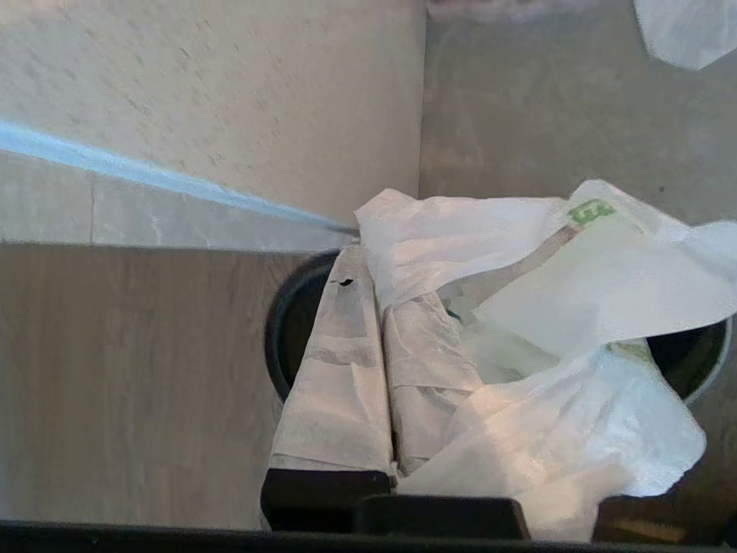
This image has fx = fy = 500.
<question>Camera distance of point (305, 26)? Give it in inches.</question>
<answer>The distance from the camera to point (305, 26) is 15.6 in.</answer>
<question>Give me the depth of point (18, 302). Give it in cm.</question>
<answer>From where the picture was taken, point (18, 302) is about 109.5 cm away.</answer>
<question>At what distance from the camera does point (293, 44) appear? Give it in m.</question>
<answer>The estimated depth of point (293, 44) from the camera is 0.377 m.</answer>
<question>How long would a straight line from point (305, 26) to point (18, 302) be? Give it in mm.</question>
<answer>Measured point to point, point (305, 26) and point (18, 302) are 1074 mm apart.</answer>
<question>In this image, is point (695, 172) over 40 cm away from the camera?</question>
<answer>Yes.</answer>
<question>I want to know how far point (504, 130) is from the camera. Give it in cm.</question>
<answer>In camera coordinates, point (504, 130) has a depth of 79.3 cm.</answer>
